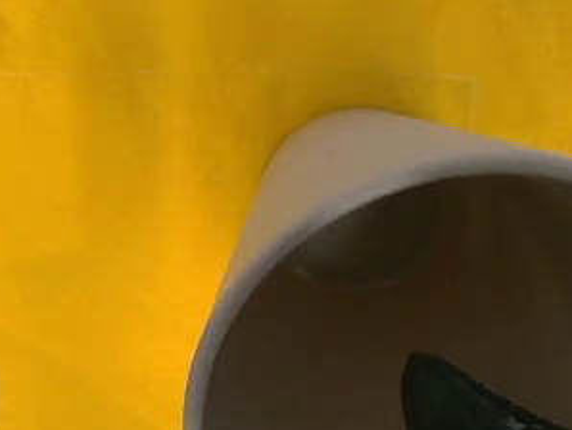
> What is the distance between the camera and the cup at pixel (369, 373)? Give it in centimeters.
20.3cm.
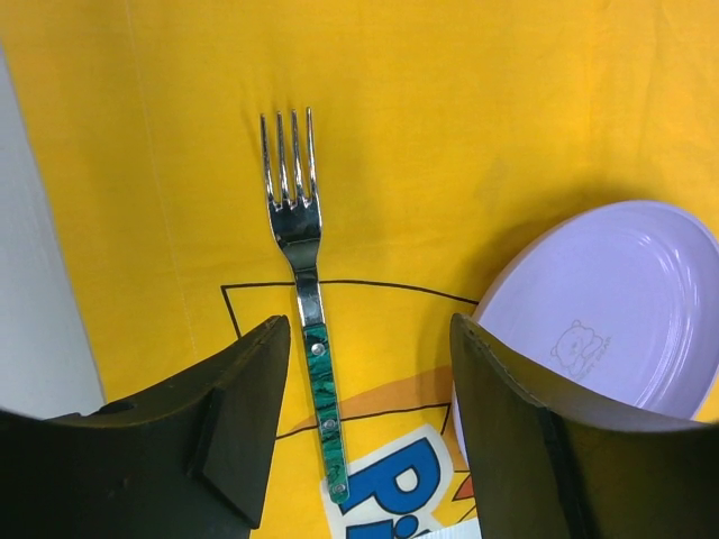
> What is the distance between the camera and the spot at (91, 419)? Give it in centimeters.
6.8cm.
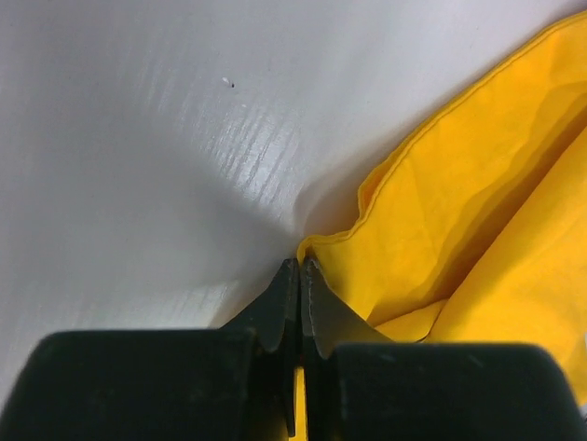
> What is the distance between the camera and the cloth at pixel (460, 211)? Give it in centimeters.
16.3cm.
